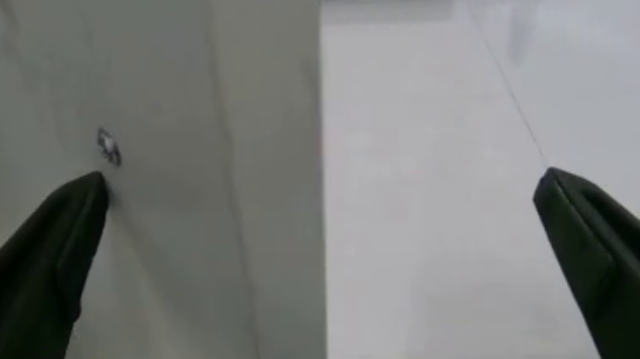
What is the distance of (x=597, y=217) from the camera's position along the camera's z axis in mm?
109

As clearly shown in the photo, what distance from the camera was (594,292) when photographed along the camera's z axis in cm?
10.4

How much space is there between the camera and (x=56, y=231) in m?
0.102

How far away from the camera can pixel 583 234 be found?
4.29 inches
